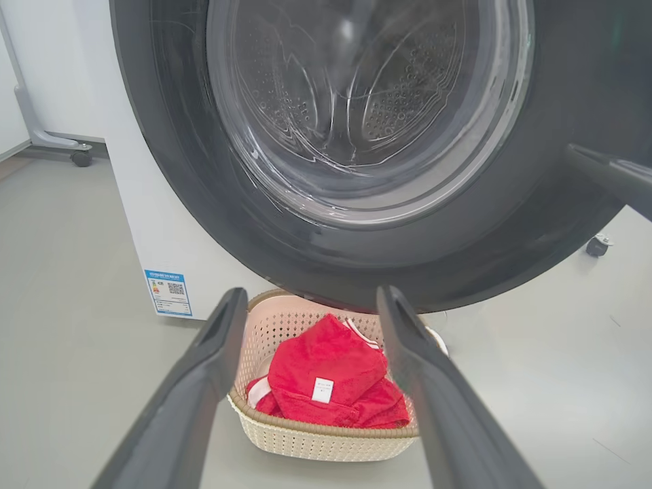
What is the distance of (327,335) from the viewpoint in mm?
508

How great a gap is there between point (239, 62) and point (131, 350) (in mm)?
464

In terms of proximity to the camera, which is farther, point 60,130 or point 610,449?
point 60,130

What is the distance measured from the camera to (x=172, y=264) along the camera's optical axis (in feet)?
1.750

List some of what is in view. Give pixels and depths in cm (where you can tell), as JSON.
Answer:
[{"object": "white washing machine", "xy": [144, 204], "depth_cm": 47.7}, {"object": "blue label", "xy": [168, 293], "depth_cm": 56.6}, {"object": "bulging glass window", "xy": [360, 102]}, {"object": "cream basket", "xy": [320, 439], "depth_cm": 39.1}]

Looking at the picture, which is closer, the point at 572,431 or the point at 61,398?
the point at 61,398

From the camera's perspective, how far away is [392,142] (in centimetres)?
45.0

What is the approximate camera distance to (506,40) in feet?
1.150

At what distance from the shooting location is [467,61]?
0.382 metres

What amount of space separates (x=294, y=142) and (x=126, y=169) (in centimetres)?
23.8

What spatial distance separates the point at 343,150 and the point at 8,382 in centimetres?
57.5

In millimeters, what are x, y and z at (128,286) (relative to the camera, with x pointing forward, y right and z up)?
(615, -384, -81)

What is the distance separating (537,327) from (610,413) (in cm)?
24.4

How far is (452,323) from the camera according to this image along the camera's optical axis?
0.816 metres

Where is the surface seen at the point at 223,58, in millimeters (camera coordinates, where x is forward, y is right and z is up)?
(375, -116, 212)

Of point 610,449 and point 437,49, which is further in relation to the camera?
point 610,449

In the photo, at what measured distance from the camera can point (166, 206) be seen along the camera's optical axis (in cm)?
47.7

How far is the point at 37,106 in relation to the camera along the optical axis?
40.89 inches
